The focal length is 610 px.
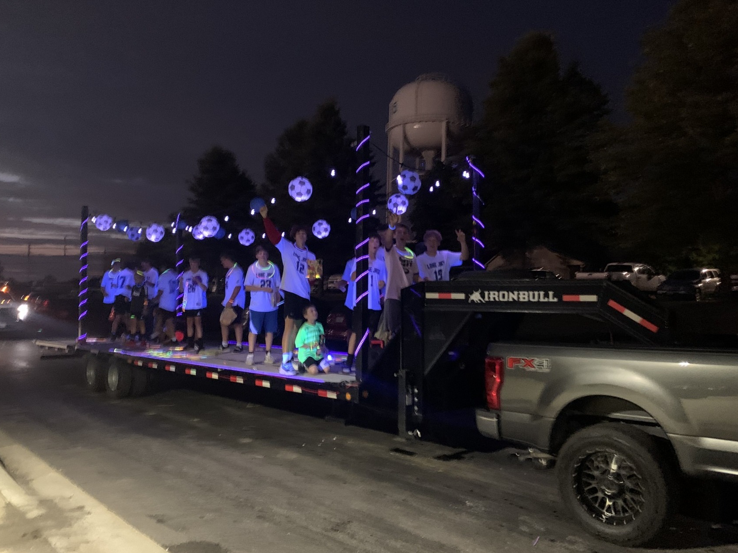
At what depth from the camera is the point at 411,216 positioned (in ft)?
111

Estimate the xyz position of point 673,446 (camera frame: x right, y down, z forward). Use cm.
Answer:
(197, 110, 393)

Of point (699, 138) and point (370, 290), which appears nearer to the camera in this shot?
point (370, 290)

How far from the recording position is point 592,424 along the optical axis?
458 centimetres

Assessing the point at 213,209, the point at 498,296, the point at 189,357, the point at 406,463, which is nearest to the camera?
the point at 498,296

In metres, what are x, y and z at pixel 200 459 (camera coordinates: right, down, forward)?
(-1.76, 1.91, 6.30)

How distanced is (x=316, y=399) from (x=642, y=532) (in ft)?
20.5

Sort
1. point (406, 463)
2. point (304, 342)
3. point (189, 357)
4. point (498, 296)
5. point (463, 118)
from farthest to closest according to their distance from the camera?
1. point (463, 118)
2. point (189, 357)
3. point (304, 342)
4. point (406, 463)
5. point (498, 296)

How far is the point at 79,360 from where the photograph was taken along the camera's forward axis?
15093 mm

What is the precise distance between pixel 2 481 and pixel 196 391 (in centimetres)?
517

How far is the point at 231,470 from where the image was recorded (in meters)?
5.93

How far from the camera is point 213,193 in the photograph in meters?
42.0

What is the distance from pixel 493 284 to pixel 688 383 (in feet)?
5.36

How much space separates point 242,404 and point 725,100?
9.48 m

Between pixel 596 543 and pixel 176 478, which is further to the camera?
pixel 176 478

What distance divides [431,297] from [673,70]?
8.65 metres

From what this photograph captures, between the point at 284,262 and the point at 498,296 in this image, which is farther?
the point at 284,262

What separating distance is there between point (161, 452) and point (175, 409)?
248 cm

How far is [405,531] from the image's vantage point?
437 centimetres

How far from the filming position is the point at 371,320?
7.68 metres

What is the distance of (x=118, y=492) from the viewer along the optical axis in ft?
17.3

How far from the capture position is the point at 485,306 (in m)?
5.04

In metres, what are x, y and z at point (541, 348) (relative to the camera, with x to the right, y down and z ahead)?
(1.27, 0.53, 4.48)
